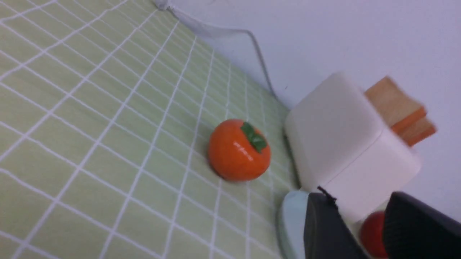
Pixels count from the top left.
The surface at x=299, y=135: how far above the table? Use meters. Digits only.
0.044

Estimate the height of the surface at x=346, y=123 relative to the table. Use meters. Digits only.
0.127

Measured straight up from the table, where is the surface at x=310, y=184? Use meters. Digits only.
0.028

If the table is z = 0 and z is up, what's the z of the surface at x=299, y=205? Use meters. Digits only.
0.000

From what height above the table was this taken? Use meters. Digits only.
0.203

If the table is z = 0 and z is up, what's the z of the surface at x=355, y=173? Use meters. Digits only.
0.090

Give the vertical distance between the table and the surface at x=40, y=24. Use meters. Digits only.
0.000

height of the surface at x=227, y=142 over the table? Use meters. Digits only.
0.043

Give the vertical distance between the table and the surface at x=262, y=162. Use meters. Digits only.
0.047

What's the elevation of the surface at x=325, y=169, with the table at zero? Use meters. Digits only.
0.062

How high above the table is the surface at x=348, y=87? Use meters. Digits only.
0.162

